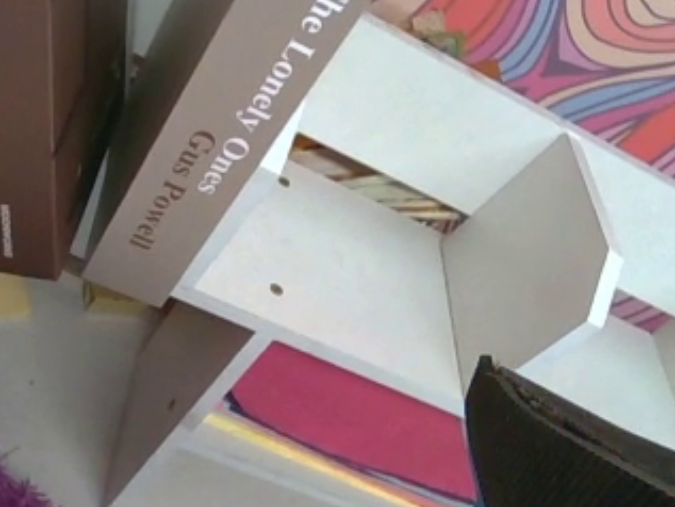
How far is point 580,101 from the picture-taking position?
82.4cm

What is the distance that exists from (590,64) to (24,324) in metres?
0.552

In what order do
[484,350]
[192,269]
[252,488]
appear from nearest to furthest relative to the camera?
[192,269] < [484,350] < [252,488]

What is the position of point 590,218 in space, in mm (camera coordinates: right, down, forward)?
(133, -18, 470)

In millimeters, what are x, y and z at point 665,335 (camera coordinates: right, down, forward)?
(236, 60, 645)

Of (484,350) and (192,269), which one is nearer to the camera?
(192,269)

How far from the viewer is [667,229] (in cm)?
57.1

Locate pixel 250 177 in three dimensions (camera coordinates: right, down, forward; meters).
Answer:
(-0.037, -0.032, 0.350)

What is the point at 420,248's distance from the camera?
22.24 inches

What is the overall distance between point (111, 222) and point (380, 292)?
7.70 inches

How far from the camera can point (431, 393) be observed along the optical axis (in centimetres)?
48.0

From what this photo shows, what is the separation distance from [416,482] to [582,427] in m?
0.492

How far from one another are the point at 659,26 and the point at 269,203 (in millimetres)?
446

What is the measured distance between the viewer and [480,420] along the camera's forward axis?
5.76 inches

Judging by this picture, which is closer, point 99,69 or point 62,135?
point 62,135

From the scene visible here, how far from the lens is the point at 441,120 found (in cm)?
51.4

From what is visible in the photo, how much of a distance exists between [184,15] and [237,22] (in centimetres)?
9.7

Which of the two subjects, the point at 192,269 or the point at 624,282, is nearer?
the point at 192,269

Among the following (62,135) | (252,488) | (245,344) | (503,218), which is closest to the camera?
(62,135)

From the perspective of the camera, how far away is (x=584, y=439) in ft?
0.360

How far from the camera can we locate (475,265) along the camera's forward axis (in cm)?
53.9

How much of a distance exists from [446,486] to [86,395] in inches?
11.09

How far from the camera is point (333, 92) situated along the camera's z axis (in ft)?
1.638
